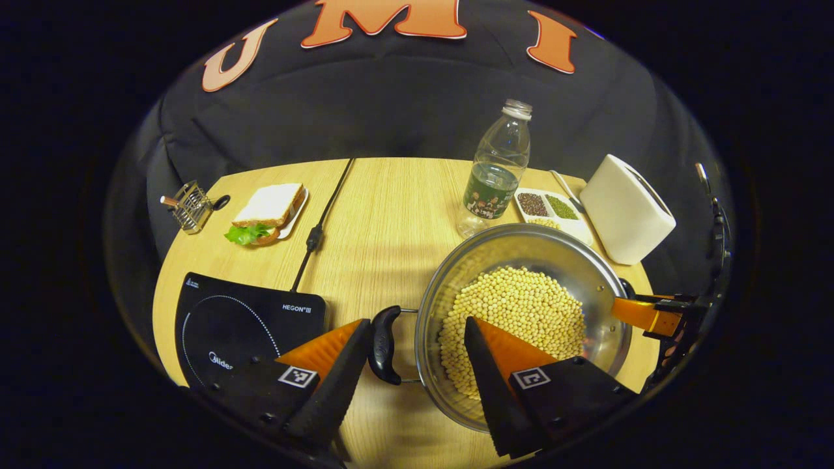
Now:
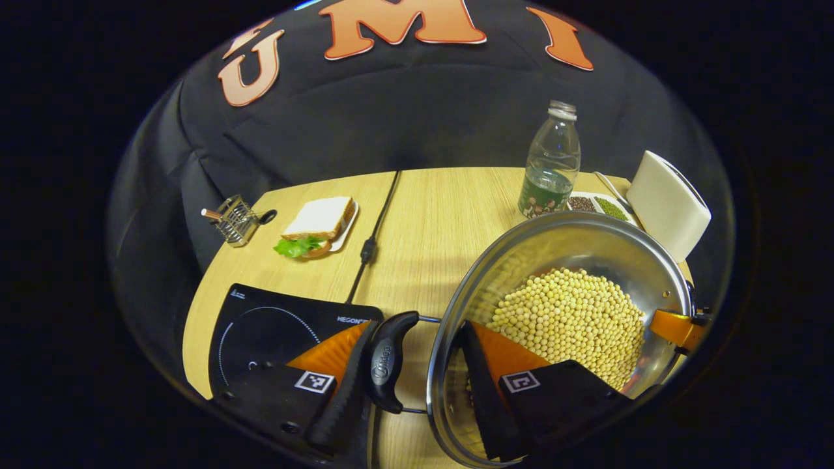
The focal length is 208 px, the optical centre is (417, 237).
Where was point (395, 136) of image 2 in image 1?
[352, 124]
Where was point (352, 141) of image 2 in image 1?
[310, 127]
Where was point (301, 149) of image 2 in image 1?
[260, 134]
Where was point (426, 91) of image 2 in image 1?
[390, 82]
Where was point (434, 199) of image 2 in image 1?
[383, 189]
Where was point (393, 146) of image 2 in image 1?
[350, 135]
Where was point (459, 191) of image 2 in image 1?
[409, 182]
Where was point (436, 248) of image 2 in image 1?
[380, 237]
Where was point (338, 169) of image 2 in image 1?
[293, 155]
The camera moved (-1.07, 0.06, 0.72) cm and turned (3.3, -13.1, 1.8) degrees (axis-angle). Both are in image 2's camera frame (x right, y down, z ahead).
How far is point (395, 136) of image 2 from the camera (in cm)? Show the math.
Same point in image 1: (352, 124)
Lens distortion: too large to triangulate
Depth: about 46.0 cm
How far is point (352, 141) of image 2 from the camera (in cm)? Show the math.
Same point in image 1: (310, 127)
Lens distortion: too large to triangulate
Depth: about 47.6 cm
